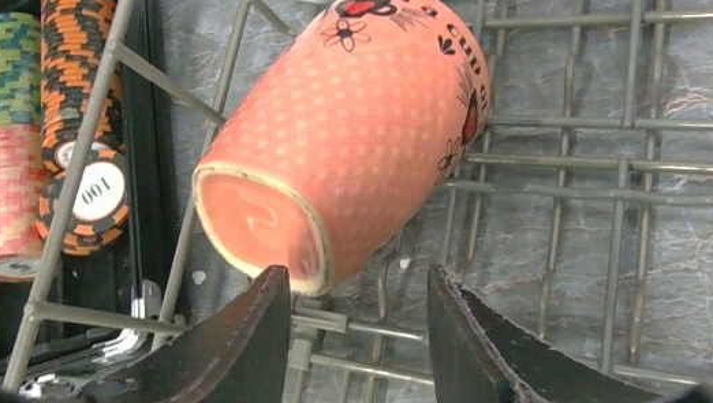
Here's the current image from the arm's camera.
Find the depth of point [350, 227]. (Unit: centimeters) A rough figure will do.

15

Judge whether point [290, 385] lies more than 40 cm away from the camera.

no

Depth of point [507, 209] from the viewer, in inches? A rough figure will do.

9

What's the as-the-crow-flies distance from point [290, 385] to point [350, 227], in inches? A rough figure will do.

4

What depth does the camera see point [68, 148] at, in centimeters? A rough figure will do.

27

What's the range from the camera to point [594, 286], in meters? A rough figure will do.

0.20

